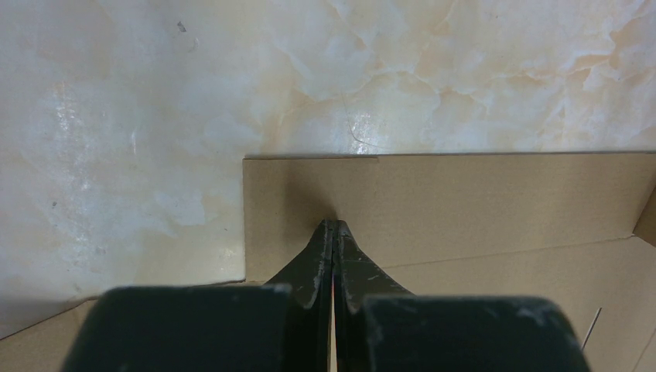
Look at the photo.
Q: More than 30 centimeters between the camera and point (528, 281)?
A: no
Q: Find the distance between point (632, 269) and point (142, 161). Round it.
A: around 31 centimeters
Q: quick check: point (272, 15) or point (632, 269) closer to cam?
A: point (272, 15)
Q: Point (119, 21) — depth? Round it.
A: around 10 centimeters
